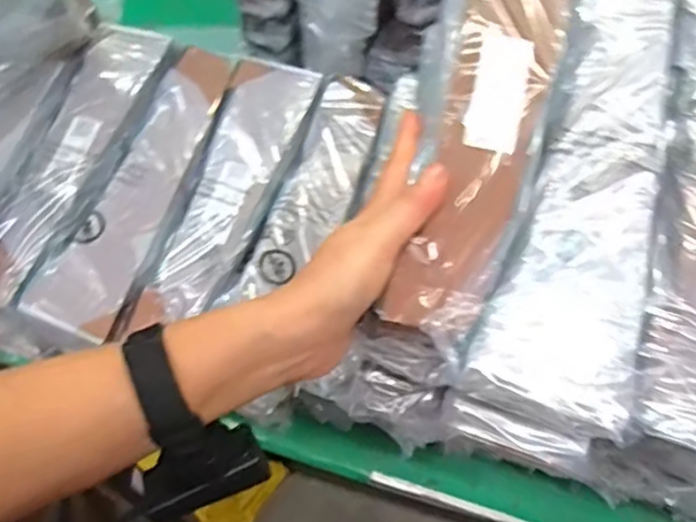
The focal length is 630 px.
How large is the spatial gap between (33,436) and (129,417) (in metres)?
0.05

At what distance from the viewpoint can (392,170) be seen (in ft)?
1.30

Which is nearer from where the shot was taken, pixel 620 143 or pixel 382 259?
pixel 382 259

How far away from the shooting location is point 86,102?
0.61 m

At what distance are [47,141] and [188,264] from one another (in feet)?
0.61

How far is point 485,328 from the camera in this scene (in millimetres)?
345

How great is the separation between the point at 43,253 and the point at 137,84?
0.18m

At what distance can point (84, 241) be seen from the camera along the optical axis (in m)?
0.55

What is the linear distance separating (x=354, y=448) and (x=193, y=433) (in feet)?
1.29

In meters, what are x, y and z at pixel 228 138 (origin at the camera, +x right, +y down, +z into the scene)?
(-0.112, -0.110, 0.599)

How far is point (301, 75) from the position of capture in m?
0.63

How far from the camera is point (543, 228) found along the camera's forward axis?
0.36 meters

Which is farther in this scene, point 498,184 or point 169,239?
point 169,239

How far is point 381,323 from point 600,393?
4.70 inches

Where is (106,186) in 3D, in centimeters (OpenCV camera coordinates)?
(-21.7, -6.5, 57.2)

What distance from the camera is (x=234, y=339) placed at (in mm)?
319

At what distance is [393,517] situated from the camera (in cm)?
120.2

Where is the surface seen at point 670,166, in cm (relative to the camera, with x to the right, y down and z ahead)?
(18.6, -5.2, 38.0)

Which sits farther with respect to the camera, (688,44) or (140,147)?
(140,147)

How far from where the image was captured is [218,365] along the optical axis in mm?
320

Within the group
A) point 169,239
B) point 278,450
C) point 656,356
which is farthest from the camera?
point 278,450

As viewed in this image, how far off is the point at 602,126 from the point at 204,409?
282mm

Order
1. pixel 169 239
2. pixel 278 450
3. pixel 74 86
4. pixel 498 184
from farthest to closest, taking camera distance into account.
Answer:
pixel 278 450
pixel 74 86
pixel 169 239
pixel 498 184
